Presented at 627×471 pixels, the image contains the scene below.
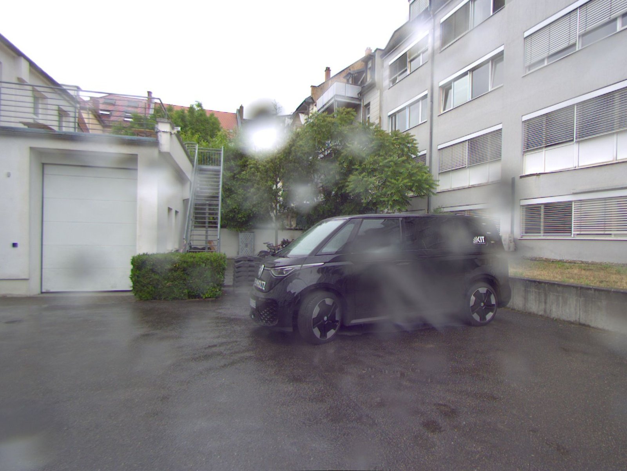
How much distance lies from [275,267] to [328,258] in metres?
0.83

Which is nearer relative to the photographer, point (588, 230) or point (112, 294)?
point (112, 294)

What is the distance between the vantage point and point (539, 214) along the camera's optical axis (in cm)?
1346

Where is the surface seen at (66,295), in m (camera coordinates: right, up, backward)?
(-6.53, -1.53, -10.76)

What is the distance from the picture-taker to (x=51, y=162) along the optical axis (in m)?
11.0

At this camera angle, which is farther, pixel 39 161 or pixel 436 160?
pixel 436 160

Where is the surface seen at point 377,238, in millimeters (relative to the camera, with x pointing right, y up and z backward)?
(995, -45, -5960)

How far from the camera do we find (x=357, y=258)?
5.94 m

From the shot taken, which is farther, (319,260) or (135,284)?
(135,284)

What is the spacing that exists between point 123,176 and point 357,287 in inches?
334

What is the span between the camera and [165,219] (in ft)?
44.8

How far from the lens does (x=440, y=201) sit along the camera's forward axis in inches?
739

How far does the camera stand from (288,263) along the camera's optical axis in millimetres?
5709

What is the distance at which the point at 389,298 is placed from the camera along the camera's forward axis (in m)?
5.90

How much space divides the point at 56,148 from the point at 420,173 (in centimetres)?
1314

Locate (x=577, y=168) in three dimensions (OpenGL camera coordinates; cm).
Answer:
(859, 208, -1197)

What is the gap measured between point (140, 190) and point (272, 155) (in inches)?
307

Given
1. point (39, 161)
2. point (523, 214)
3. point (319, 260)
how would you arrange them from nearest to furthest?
point (319, 260) → point (39, 161) → point (523, 214)

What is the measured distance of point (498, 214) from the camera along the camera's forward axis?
1512 cm

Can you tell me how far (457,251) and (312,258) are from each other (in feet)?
8.63

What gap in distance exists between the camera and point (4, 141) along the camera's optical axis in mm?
10153

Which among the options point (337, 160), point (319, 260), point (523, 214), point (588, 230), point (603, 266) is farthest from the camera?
point (337, 160)

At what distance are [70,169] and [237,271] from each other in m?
5.60
